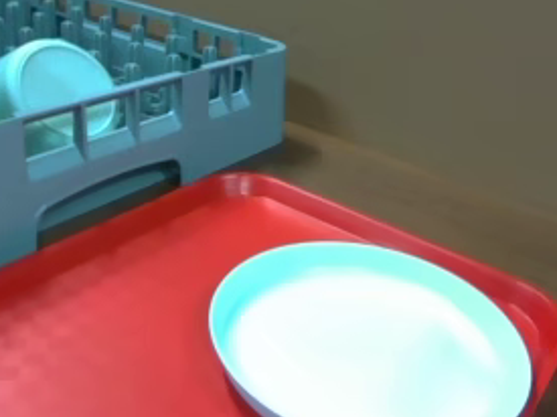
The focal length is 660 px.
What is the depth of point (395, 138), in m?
0.678
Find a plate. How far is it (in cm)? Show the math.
Location: (371, 353)
Edges: (211, 302), (523, 405)
Apparent size = √((523 - 211)² + (405 - 302)²) = 329 px
Real size ≈ 17.9 cm
Distance from the camera = focal length × real size / apparent size = 660 × 17.9 / 329 = 35.9 cm
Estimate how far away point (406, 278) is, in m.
0.451
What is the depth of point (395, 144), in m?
0.680
